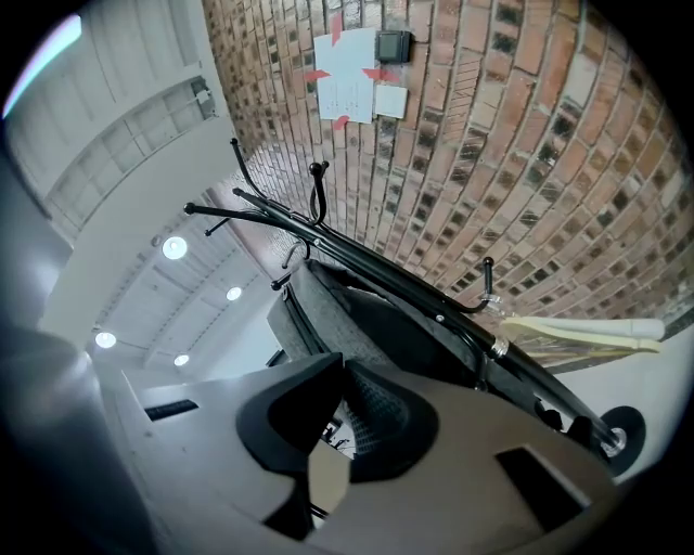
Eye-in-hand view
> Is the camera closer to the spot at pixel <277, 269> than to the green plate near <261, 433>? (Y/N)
Green plate not visible.
> How far away does the spot at pixel <358, 201> sit from the point where this was shot?
667 mm.
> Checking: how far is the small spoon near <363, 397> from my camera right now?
Can't see any small spoon.
